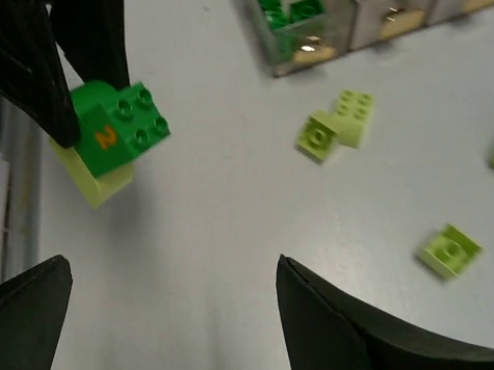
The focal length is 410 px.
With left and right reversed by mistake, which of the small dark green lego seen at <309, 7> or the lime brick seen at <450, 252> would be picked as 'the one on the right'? the small dark green lego
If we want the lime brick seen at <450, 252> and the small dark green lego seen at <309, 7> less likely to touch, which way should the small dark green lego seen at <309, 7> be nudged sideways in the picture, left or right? left
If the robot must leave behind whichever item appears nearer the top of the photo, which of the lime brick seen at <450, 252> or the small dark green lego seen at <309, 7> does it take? the lime brick
